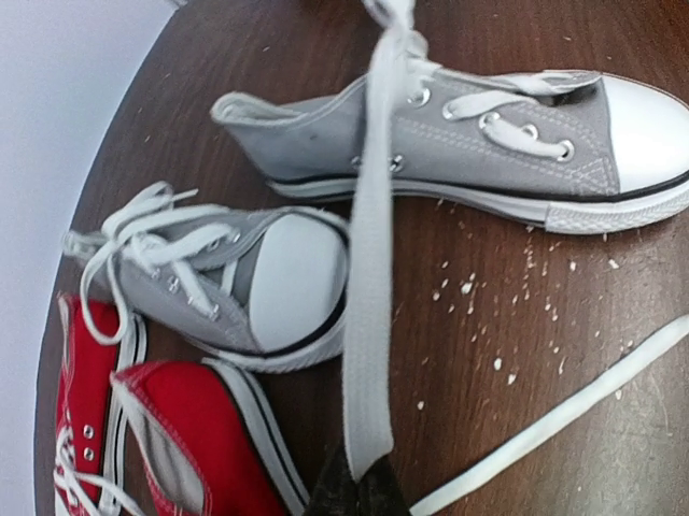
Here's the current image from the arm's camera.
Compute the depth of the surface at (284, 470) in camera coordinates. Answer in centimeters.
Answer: Maybe 17.1cm.
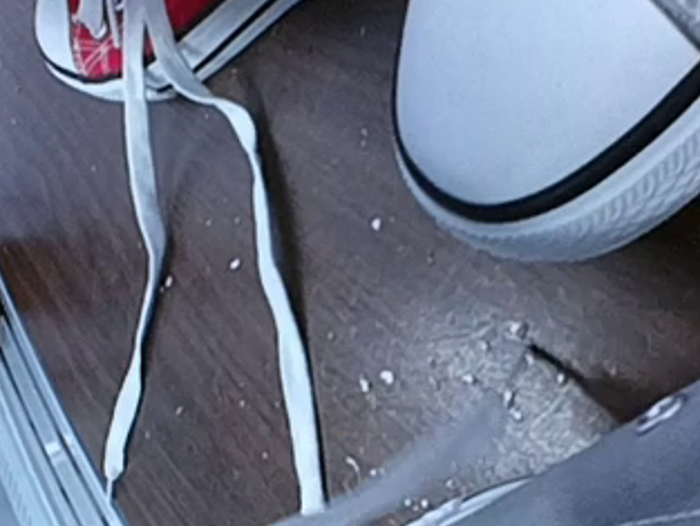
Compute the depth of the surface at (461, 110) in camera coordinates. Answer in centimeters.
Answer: Maybe 13.2cm.
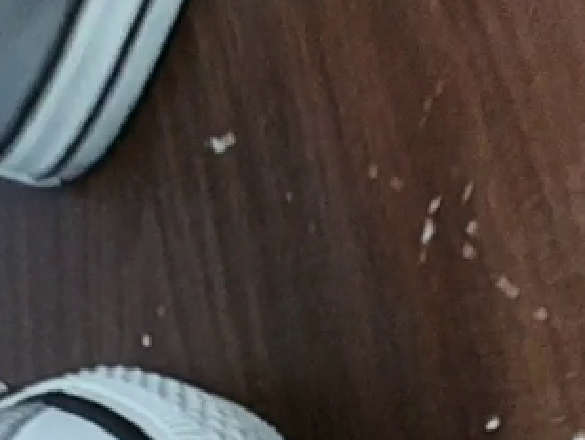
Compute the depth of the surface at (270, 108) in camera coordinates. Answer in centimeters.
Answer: Maybe 15.4cm.
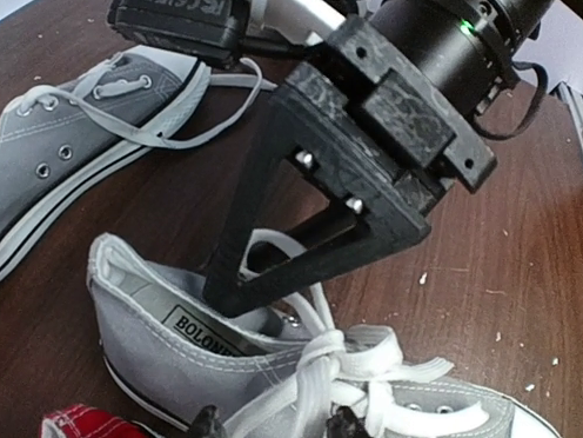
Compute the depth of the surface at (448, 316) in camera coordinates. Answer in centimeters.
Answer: Maybe 22.8cm.
